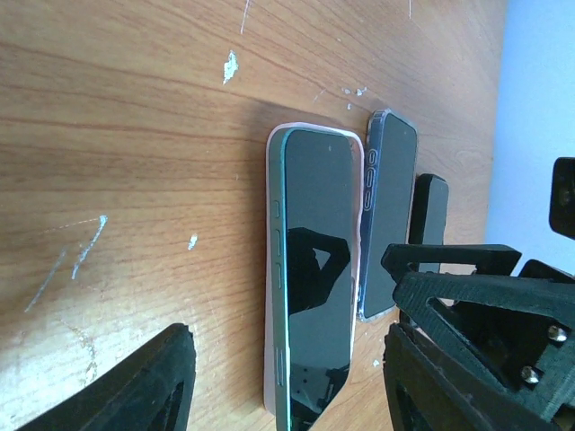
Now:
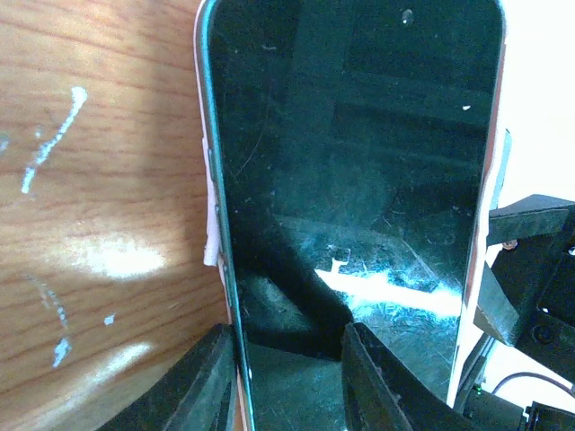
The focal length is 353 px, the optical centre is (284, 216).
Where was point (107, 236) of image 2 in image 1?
[118, 300]
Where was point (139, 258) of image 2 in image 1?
[138, 312]
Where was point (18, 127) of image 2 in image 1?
[71, 243]
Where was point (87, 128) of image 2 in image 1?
[107, 237]
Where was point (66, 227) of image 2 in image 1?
[94, 297]
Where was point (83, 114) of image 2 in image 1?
[105, 229]
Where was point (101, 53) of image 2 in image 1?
[115, 193]
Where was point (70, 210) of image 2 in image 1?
[97, 286]
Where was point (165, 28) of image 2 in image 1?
[152, 170]
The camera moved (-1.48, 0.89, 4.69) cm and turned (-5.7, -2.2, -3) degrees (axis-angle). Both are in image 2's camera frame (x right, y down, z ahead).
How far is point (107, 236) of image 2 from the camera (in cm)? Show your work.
In image 1: (118, 300)
Lens distortion: small
Without the rotation = (118, 300) rotated by (5.7, 2.2, 3) degrees = (134, 254)
Parallax in x = 134 - 107 = 27 px
Pixels from centre = 134 - 284 = -150 px
Depth = (focal length * move right - pixels from centre * move ahead) / parallax = (353 * (-1.48) - (-150) * 4.69) / 27 = (-522.44 - (-703.5)) / 27 = 181.06 / 27 = 6.7 cm
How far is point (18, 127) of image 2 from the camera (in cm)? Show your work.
In image 1: (71, 243)
Lens distortion: small
Without the rotation = (71, 243) rotated by (5.7, 2.2, 3) degrees = (89, 197)
Parallax in x = 89 - 18 = 71 px
Pixels from centre = 89 - 284 = -195 px
Depth = (focal length * move right - pixels from centre * move ahead) / parallax = (353 * (-1.48) - (-195) * 4.69) / 71 = (-522.44 - (-914.55)) / 71 = 392.11 / 71 = 5.5 cm
